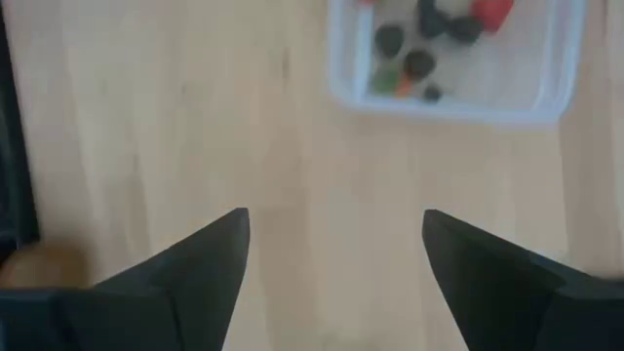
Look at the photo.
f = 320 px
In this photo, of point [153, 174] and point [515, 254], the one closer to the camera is point [515, 254].
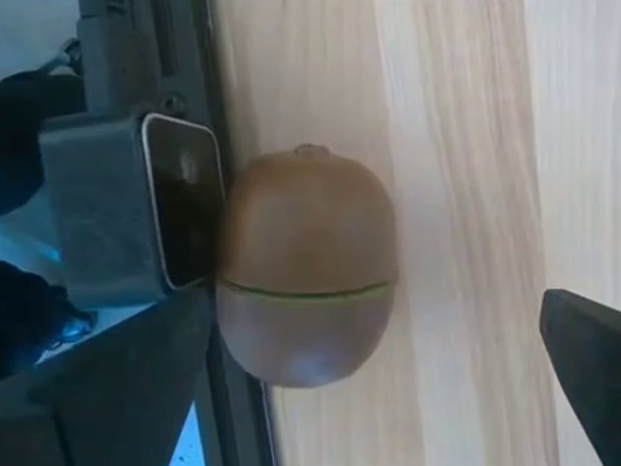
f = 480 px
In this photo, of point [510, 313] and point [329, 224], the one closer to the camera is point [329, 224].
